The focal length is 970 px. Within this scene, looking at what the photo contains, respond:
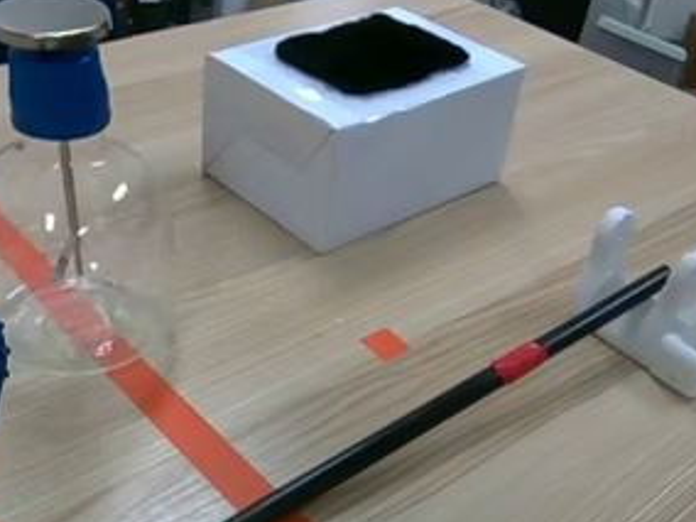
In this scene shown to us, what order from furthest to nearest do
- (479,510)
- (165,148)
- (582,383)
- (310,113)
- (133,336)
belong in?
(165,148), (310,113), (582,383), (133,336), (479,510)

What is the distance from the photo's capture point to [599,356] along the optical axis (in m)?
0.492

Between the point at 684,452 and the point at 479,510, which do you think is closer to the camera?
the point at 479,510

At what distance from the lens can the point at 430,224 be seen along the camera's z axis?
1.899ft

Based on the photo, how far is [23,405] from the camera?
41.2 centimetres

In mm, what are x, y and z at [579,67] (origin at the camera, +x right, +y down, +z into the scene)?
(188, -156, 814)

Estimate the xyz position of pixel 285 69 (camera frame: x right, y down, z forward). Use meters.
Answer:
(-0.035, -0.105, 0.548)

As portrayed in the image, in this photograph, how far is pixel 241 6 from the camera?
256.5 centimetres

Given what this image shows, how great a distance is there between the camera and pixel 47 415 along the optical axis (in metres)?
0.409

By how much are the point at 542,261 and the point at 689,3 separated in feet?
7.335

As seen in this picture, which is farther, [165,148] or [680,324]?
[165,148]

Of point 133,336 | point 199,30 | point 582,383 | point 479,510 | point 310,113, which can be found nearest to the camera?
point 479,510

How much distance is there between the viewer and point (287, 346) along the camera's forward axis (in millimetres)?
469

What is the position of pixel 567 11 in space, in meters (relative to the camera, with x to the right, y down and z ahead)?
(0.548, -0.623, 2.522)

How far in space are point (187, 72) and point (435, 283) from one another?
29.4 cm

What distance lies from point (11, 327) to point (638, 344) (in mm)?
302

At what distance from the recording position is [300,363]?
460 millimetres

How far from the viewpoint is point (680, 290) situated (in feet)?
1.543

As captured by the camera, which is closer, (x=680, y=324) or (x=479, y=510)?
(x=479, y=510)

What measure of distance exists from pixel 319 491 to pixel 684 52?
247.4cm

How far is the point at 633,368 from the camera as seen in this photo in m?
0.488

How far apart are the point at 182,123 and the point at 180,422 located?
0.950 feet

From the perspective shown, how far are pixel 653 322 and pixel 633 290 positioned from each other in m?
0.019
